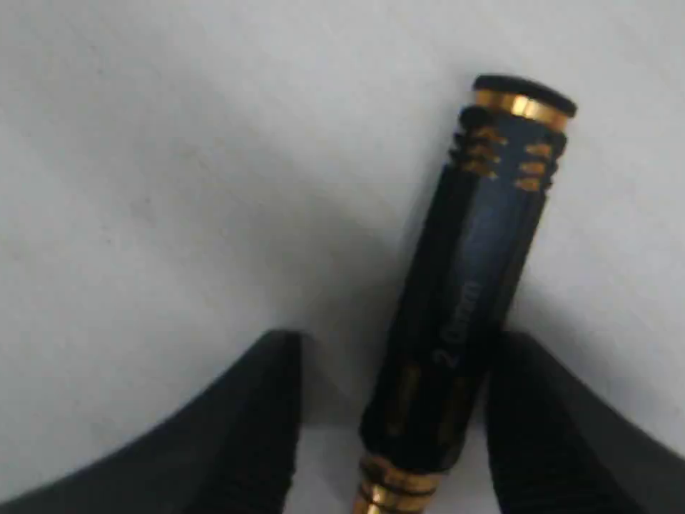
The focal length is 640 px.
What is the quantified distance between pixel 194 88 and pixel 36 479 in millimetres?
78

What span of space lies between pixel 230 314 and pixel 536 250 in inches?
2.18

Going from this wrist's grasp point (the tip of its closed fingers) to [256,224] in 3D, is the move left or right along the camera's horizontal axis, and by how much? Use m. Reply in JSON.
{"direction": "left", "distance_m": 0.025}

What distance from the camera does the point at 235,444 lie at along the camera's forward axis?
79mm

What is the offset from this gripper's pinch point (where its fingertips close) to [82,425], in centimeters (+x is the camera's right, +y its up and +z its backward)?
(-5.8, -0.7, 0.0)

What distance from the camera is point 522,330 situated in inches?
4.44

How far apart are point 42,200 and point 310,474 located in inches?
2.68

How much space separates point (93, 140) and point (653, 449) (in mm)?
99

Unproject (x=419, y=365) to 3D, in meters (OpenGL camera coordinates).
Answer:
(0.012, -0.017, -0.102)

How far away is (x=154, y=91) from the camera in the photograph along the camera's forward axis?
111mm

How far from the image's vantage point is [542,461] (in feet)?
0.287

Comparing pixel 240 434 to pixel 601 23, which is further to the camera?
pixel 601 23

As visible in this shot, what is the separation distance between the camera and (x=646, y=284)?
0.110 m

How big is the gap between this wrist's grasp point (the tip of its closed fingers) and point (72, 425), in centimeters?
6.0

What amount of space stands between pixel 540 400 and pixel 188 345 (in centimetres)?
6.2

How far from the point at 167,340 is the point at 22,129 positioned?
44mm

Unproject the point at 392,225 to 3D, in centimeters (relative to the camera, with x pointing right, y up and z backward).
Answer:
(0.9, 0.6, -11.1)

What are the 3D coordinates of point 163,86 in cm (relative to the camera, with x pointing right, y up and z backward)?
(-3.0, 2.9, -11.1)

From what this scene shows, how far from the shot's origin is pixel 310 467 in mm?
120

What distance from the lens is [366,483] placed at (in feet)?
0.359

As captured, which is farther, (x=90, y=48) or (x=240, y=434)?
(x=90, y=48)

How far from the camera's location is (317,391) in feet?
0.385

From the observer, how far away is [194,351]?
11.8cm
